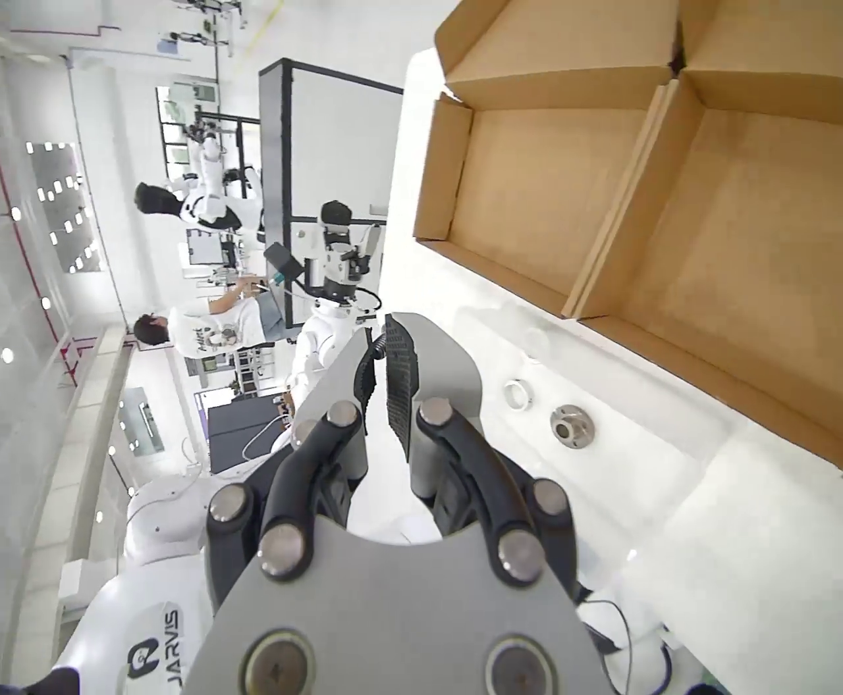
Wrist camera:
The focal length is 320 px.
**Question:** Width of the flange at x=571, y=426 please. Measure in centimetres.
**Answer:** About 5.7 cm across.

